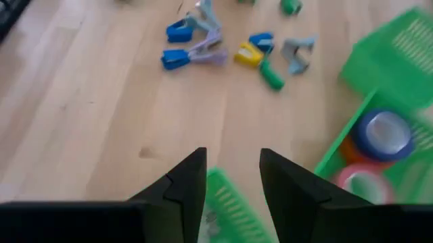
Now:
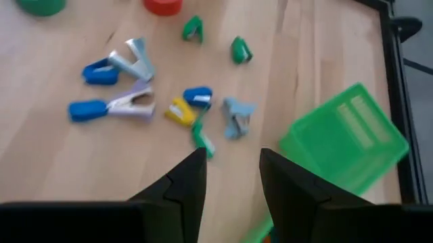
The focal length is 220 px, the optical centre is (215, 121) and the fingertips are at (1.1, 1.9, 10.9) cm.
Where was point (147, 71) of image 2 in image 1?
[215, 26]
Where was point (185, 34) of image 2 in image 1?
out of view
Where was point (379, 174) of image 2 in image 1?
out of view
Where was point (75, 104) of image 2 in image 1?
[167, 51]
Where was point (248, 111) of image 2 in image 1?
[311, 41]
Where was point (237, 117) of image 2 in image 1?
[300, 49]
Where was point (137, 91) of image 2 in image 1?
[210, 40]
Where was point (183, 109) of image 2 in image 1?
[250, 50]
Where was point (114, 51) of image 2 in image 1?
[187, 12]
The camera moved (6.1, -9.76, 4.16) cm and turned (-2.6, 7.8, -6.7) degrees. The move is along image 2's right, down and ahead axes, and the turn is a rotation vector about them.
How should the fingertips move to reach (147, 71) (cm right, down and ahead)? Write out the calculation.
Match in image 1: (215, 26)
Lens distortion: small
Corrected for the turn = (215, 26) rotated by (2.6, -7.8, 6.7) degrees = (197, 12)
Parallax in y = 12 - 71 = -59 px
Pixels from centre = 12 - 121 = -109 px
Depth = (focal length * move down - pixels from centre * move ahead) / parallax = (220 * (-9.76) - (-109) * 4.16) / (-59) = (-2147.2 - (-453.44)) / (-59) = -1693.76 / (-59) = 28.7 cm
Right of the camera = (x - centre x) * depth / focal length = (147 - 215) * 28.7 / 220 = -8.9 cm
Down from the camera = (y - centre y) * depth / focal length = (71 - 121) * 28.7 / 220 = -6.5 cm
Offset = (right, down, depth) - fingertips = (-8.9, -6.5, 28.7) - (1.1, 1.9, 10.9) = (-10.0, -8.4, 17.8) cm
Between the fingers? no
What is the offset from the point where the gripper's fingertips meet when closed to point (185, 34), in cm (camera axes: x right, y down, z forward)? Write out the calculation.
Match in image 1: out of view, so can't triangulate
Depth: about 32.1 cm
Right of the camera = (x - centre x) * depth / focal length = (185 - 215) * 32.1 / 220 = -4.4 cm
Down from the camera = (y - centre y) * depth / focal length = (34 - 121) * 32.1 / 220 = -12.7 cm
Offset = (right, down, depth) - fingertips = (-4.4, -12.7, 32.1) - (1.1, 1.9, 10.9) = (-5.5, -14.6, 21.2) cm
Between the fingers? no
